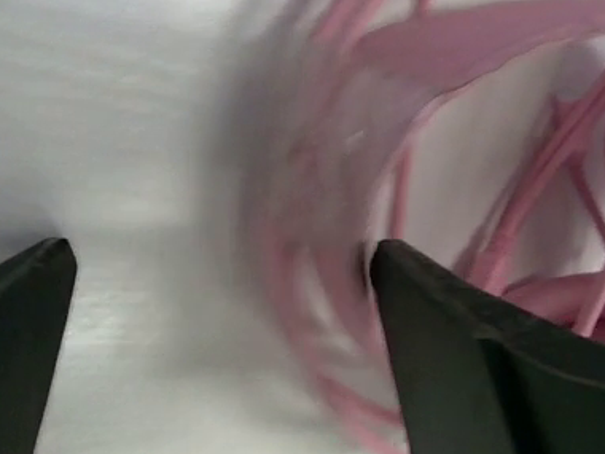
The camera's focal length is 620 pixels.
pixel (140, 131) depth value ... 15 centimeters
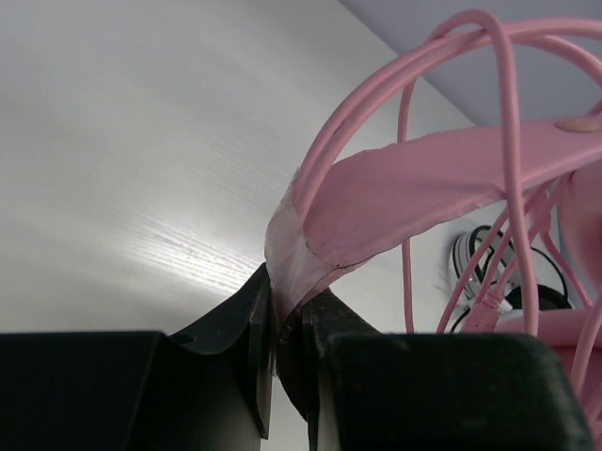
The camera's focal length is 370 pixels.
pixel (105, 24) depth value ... 31 centimeters
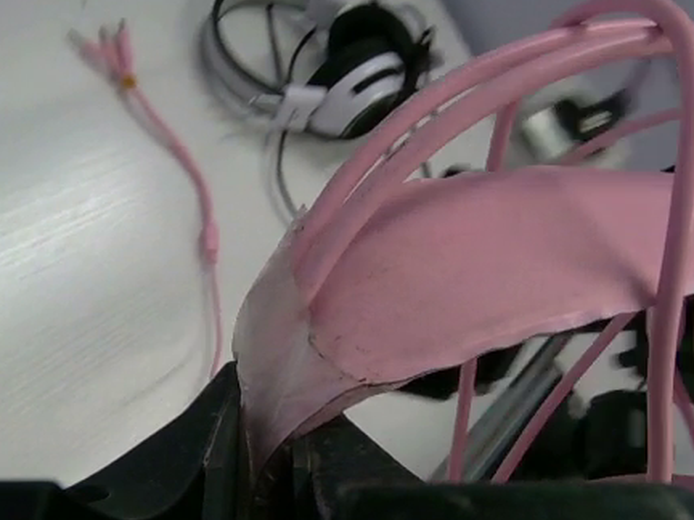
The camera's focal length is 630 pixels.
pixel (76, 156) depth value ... 46 centimeters
